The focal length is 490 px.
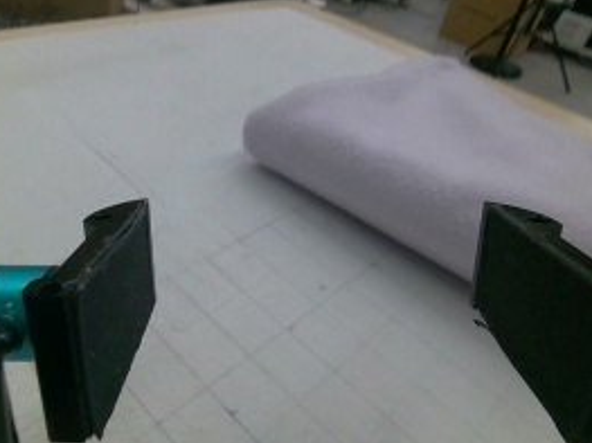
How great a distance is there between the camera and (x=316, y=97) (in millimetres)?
256

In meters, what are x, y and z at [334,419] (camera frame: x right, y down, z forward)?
(0.012, 0.065, 0.163)

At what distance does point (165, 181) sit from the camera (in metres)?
0.25

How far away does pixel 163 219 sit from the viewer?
0.22 metres

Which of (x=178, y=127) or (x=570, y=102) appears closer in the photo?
(x=178, y=127)

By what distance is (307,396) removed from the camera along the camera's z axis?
0.17 metres

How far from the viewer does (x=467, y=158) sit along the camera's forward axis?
238mm

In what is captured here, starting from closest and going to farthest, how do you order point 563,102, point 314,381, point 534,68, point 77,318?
point 77,318 < point 314,381 < point 563,102 < point 534,68

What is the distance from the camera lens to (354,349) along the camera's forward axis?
18.7 cm

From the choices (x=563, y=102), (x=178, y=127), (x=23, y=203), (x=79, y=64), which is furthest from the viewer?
(x=563, y=102)

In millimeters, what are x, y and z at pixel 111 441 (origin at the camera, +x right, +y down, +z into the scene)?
(-55, 65, 142)

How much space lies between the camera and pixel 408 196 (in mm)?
216

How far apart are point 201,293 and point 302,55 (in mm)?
296

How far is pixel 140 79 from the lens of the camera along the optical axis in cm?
33.0

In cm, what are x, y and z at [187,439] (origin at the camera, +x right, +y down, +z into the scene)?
(-3.3, 6.6, 14.8)

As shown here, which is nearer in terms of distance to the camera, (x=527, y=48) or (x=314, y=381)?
(x=314, y=381)

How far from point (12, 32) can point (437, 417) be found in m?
0.40

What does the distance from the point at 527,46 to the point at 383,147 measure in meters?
2.93

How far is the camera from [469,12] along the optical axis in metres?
2.69

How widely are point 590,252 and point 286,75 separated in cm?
26.1

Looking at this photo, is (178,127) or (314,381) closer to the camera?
(314,381)

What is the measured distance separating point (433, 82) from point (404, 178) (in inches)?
5.22

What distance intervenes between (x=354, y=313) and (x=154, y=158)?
13.6cm
